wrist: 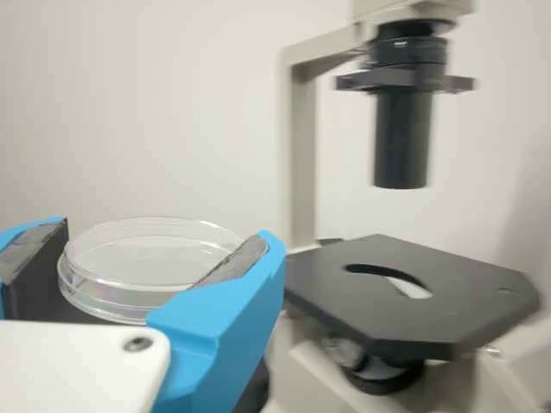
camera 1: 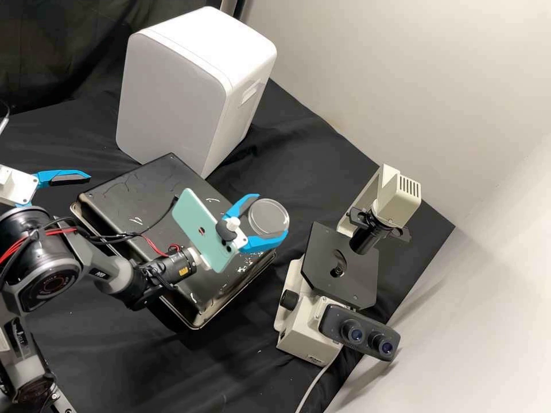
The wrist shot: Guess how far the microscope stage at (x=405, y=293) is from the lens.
Looks like 29.0 centimetres.
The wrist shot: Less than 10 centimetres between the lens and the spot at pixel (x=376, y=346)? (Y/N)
N
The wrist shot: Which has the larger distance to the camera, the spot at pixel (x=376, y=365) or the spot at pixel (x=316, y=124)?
I think the spot at pixel (x=316, y=124).
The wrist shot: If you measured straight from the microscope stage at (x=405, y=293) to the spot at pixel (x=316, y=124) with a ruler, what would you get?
I get 20.2 centimetres.
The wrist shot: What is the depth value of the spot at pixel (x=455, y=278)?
Close to 30.7 centimetres.
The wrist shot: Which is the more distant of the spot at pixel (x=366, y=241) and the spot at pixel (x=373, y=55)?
Probably the spot at pixel (x=366, y=241).
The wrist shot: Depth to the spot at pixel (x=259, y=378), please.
Its depth is about 44.1 centimetres.
